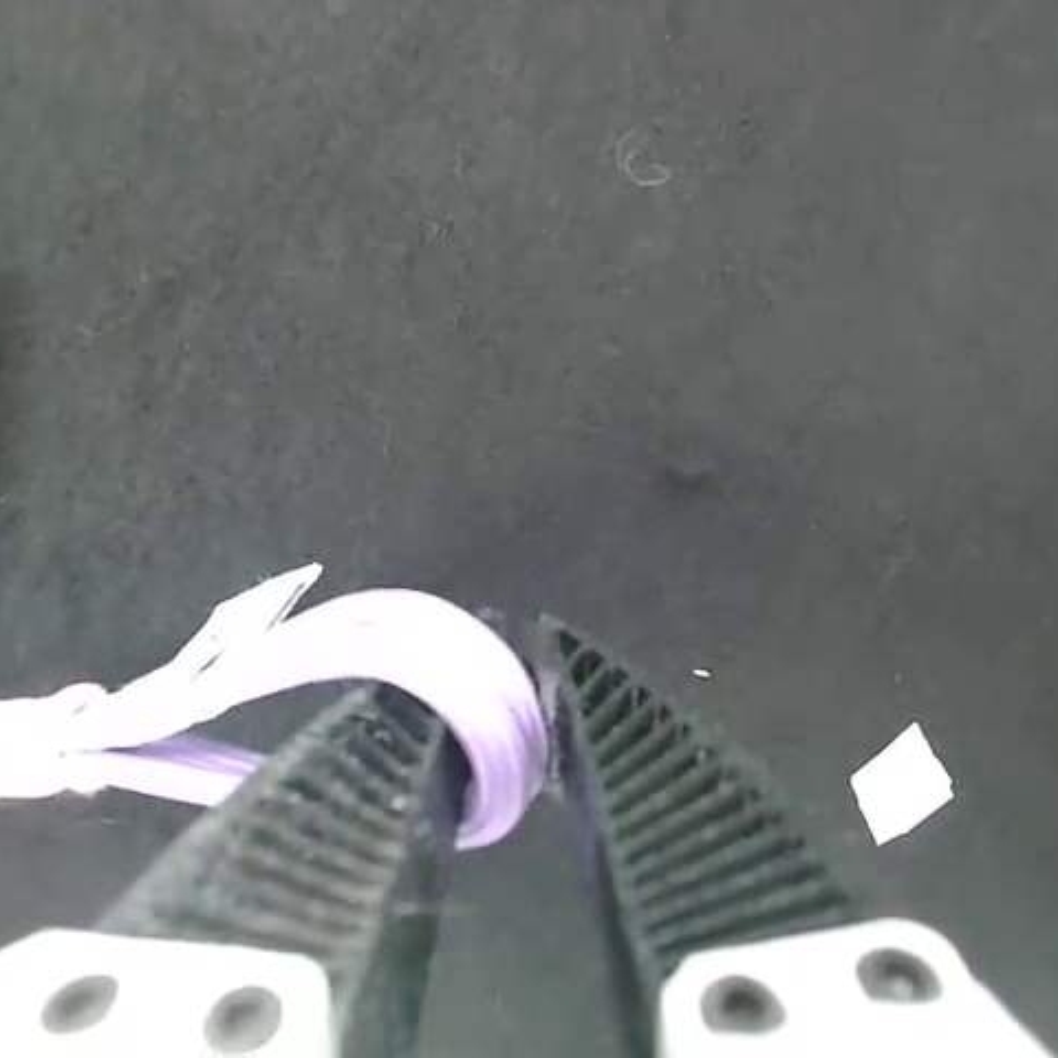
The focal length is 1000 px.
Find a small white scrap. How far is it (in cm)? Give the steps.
Position in the image: (900, 787)
Opposite edges: (860, 809), (938, 760)
Apparent size = √((938 - 860)² + (809 - 760)²) = 92 px
Actual size ≈ 2.3 cm
Distance = focal length × actual size / apparent size = 1000 × 2.3 / 92 = 25.0 cm
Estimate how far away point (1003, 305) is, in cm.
23.4
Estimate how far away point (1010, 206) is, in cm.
23.2
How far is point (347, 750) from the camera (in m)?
0.106
